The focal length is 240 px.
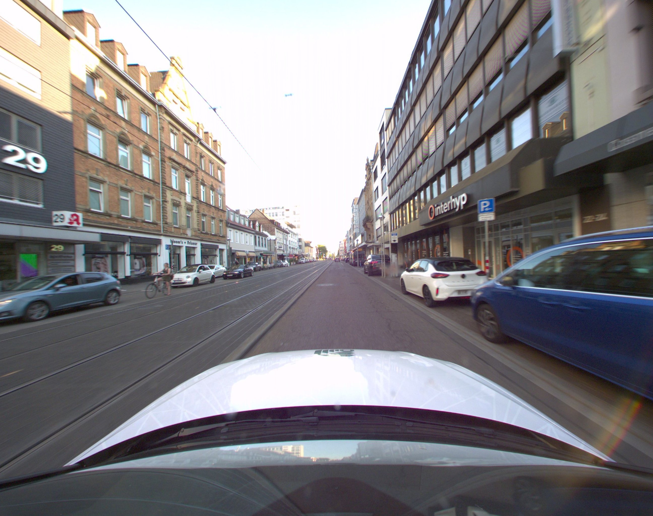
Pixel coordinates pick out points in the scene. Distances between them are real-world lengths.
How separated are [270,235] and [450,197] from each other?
60.6m

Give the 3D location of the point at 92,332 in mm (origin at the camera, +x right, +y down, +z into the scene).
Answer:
(-5393, 1686, 5525)

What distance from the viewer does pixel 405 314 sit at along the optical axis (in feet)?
21.5

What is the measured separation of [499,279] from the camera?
3631mm

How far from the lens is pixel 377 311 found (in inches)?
272

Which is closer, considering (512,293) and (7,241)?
(512,293)

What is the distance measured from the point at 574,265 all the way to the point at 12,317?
41.4 ft

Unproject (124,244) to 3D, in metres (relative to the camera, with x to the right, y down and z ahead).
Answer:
(-16.11, -0.93, 19.03)

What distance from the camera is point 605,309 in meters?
2.32

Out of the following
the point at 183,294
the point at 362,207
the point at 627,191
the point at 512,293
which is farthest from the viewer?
the point at 362,207

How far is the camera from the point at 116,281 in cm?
1024

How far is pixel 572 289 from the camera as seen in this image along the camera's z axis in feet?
8.88

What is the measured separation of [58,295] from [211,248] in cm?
2468

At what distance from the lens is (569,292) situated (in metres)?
2.70

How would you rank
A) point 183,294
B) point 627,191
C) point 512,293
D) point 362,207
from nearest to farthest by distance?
point 512,293 < point 627,191 < point 183,294 < point 362,207

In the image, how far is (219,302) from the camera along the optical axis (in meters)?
8.79

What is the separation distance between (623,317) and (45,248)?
22061mm

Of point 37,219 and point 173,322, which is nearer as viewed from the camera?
point 173,322

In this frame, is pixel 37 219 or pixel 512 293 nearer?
pixel 512 293

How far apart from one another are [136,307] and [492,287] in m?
10.3

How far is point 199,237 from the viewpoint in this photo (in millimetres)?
28854

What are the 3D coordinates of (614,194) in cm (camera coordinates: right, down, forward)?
(675, -146, 582)

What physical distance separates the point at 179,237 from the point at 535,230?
92.5 feet
